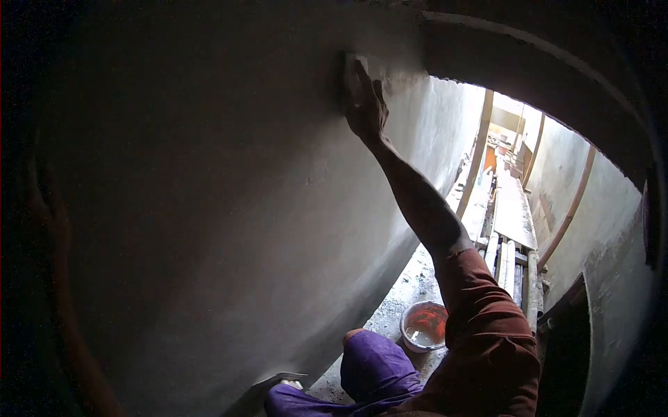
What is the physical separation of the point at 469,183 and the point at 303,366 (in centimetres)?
138.5

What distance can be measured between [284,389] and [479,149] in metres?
1.49

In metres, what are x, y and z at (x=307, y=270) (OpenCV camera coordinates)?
(-0.069, 0.149, 0.569)

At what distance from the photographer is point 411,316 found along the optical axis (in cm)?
83.3

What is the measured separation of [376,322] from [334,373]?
1.043ft

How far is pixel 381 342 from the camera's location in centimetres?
58.0

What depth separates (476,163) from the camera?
1074 millimetres

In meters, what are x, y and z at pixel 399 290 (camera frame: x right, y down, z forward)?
(0.355, 0.397, 1.047)

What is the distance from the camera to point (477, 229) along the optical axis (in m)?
1.36

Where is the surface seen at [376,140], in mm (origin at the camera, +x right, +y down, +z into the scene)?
(91, -155, 417)

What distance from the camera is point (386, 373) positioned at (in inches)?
18.07

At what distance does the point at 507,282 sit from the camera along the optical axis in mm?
846

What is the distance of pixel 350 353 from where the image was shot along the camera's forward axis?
55.4 cm

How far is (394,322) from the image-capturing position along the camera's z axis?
0.90 m

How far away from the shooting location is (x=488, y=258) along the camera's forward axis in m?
1.04
